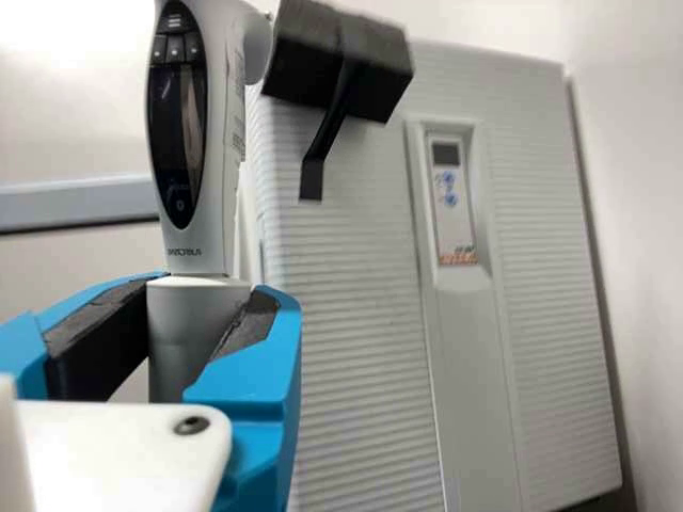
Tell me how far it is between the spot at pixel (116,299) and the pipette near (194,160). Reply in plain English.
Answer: distance from the spot at pixel (116,299) to the pipette near (194,160) is roughly 3.8 cm
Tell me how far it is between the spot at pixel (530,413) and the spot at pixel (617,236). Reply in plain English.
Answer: distance from the spot at pixel (530,413) to the spot at pixel (617,236) is roughly 20.6 cm
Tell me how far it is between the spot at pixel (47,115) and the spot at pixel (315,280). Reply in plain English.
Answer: distance from the spot at pixel (47,115) to the spot at pixel (315,280) is roughly 69.8 cm
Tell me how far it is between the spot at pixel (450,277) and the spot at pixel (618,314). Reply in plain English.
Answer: distance from the spot at pixel (450,277) to the spot at pixel (618,314) is roughly 20.4 cm
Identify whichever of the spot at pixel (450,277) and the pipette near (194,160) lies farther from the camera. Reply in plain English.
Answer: Of the spot at pixel (450,277) and the pipette near (194,160), the more remote from the camera is the spot at pixel (450,277).
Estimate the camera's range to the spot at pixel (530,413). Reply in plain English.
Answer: The distance from the camera to the spot at pixel (530,413) is 42.3 cm.
